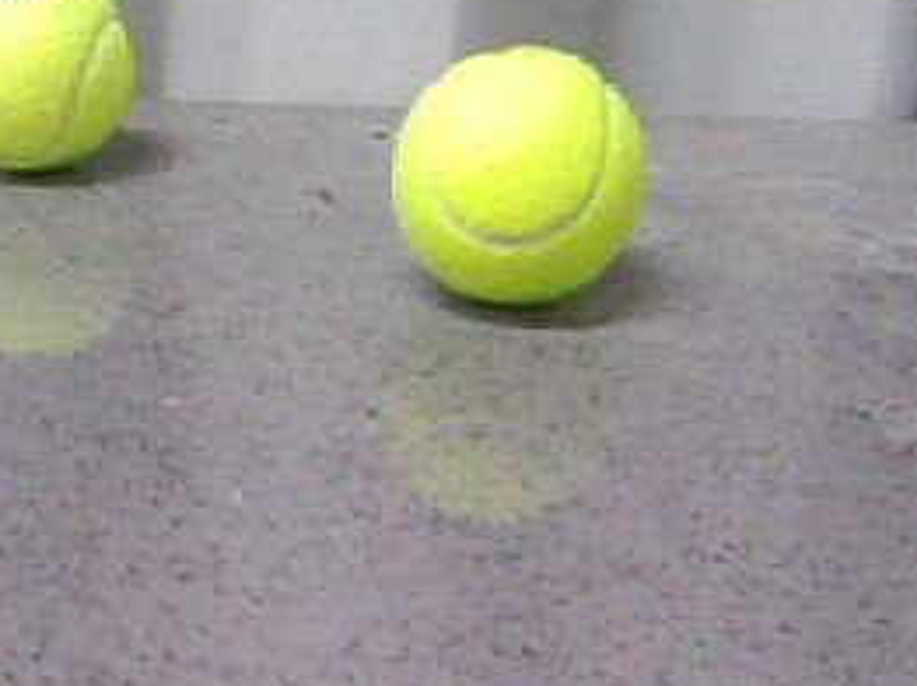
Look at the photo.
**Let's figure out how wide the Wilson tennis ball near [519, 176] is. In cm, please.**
About 6.4 centimeters

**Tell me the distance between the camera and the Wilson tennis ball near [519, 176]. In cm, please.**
About 42.9 centimeters

